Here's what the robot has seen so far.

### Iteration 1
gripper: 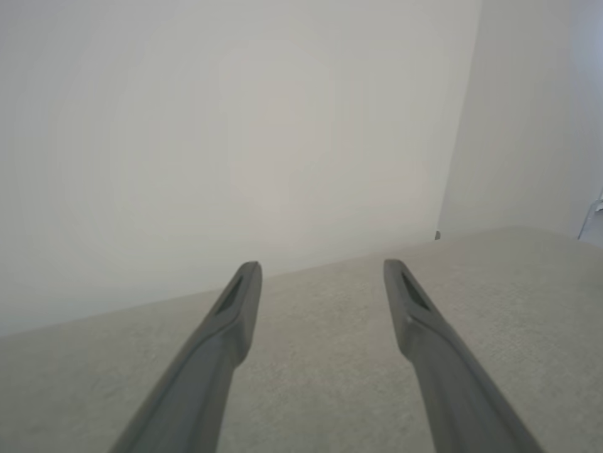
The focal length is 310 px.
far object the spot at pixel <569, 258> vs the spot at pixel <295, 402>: The spot at pixel <569, 258>.
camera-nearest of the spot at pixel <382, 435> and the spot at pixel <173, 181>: The spot at pixel <382, 435>.

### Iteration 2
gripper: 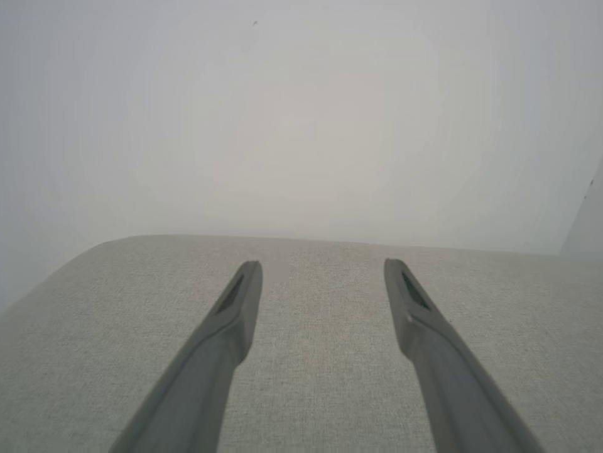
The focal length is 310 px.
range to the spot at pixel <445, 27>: 535 millimetres.
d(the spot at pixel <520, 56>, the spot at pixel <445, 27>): 172 millimetres.
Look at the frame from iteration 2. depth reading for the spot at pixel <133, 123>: 614 millimetres.
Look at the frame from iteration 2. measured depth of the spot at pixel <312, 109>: 598 millimetres.
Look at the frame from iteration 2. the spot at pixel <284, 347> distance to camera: 299 millimetres.
